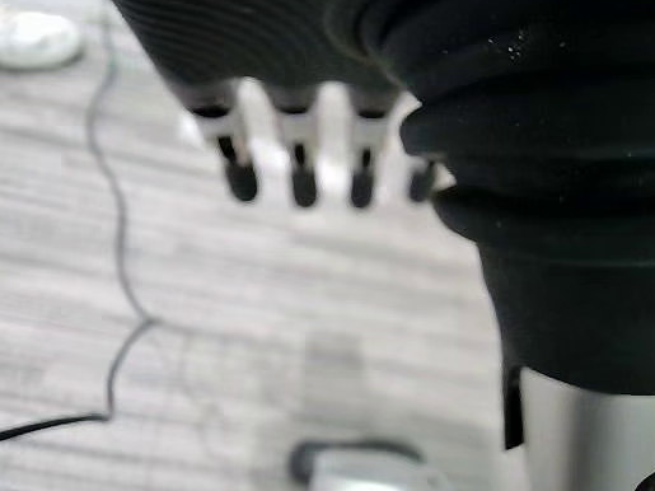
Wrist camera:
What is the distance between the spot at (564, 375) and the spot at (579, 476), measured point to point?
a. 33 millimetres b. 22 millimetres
b
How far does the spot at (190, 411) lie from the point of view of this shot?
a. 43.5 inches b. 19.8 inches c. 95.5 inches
b
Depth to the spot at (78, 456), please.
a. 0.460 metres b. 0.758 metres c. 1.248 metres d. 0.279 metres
a
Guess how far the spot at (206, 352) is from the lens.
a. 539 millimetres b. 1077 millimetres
a
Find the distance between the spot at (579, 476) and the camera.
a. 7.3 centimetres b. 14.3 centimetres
a
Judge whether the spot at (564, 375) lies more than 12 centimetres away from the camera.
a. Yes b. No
b
